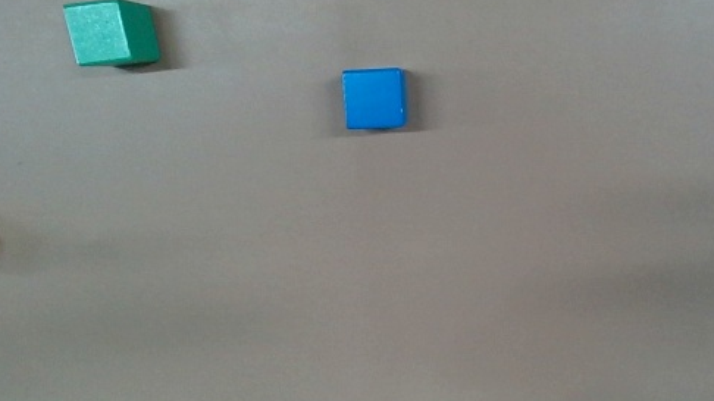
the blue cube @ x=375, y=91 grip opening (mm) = 52
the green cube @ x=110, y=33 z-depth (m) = 0.477
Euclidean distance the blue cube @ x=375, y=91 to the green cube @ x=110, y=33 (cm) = 22.8
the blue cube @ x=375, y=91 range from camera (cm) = 48.8
